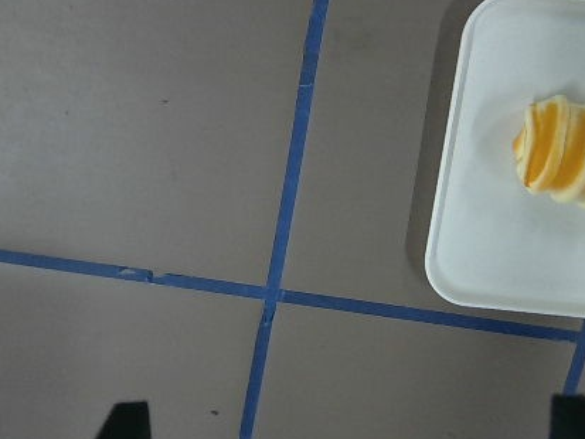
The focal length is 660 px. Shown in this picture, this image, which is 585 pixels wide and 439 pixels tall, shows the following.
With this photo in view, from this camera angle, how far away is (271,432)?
0.517 metres

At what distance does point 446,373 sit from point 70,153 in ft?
1.038

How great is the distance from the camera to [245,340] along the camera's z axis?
49.4 cm

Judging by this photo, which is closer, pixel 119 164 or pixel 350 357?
pixel 119 164

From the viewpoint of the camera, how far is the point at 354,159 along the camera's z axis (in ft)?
1.484

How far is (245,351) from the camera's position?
1.629 ft

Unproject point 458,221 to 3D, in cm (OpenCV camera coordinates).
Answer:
(11.7, 0.1, 46.4)

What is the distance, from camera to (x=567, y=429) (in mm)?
138

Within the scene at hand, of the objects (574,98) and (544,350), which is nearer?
(574,98)

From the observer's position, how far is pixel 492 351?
49.6cm

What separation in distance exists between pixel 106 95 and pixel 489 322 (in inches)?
12.44

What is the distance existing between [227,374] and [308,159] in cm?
17.5

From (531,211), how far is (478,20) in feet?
0.455

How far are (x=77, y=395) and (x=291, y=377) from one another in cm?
16.2

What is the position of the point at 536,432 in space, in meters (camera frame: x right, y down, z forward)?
(0.188, 0.164, 0.517)

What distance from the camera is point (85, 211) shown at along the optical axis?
0.464 meters

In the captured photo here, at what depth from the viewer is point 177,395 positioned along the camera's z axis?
0.508 metres

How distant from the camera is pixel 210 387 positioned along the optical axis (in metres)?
0.505

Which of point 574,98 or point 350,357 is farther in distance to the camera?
point 350,357

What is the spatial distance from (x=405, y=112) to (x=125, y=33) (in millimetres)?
194

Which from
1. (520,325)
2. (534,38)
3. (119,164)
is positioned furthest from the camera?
(520,325)

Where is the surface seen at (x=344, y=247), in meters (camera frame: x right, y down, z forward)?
(0.037, 0.020, 0.472)

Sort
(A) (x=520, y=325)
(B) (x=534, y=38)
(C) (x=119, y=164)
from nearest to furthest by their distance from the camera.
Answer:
(B) (x=534, y=38)
(C) (x=119, y=164)
(A) (x=520, y=325)
